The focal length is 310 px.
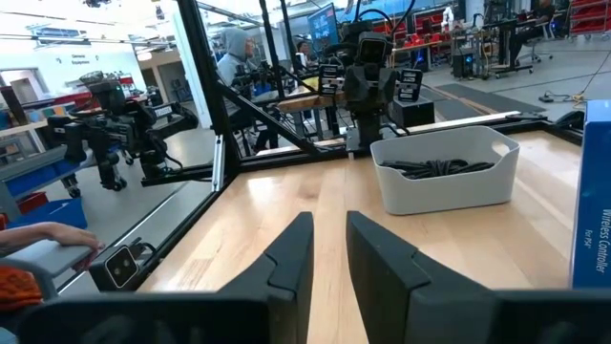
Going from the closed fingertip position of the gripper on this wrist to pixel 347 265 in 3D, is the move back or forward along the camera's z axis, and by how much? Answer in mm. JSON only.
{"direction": "forward", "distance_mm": 266}

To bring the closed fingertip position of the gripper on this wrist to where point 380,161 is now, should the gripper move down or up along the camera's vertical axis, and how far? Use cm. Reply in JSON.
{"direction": "up", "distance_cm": 4.0}

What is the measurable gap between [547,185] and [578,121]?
0.28 m

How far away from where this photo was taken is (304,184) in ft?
2.14

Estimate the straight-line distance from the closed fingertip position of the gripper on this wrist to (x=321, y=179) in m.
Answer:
0.55

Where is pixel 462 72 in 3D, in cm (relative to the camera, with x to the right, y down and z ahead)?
(246.5, -159.9, 485.5)

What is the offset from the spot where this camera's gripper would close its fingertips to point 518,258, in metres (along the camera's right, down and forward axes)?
(0.221, 0.075, 0.225)

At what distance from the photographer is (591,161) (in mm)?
204

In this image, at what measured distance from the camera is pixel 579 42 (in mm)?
4522

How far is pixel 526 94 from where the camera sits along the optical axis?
3.51 meters

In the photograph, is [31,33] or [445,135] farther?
[31,33]

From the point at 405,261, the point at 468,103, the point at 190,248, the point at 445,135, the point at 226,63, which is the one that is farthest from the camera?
the point at 468,103

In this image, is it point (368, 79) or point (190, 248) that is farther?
point (368, 79)

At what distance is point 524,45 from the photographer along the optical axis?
15.704 feet

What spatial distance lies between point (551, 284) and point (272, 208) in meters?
0.41

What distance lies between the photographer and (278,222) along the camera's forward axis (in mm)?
519

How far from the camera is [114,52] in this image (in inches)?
177.59

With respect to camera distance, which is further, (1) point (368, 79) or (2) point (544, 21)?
(2) point (544, 21)

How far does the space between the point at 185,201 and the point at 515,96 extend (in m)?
3.99

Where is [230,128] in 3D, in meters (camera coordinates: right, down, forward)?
(-0.198, -0.115, 0.795)

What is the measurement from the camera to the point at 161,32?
4.60 m

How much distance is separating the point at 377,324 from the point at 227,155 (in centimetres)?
75.1

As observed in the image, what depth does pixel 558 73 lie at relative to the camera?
4.12 metres

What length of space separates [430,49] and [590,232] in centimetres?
560.0

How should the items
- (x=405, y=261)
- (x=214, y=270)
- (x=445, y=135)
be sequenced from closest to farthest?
1. (x=405, y=261)
2. (x=214, y=270)
3. (x=445, y=135)

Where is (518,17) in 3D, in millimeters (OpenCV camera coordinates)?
(3183, -2335, 4583)

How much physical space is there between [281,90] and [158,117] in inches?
55.30
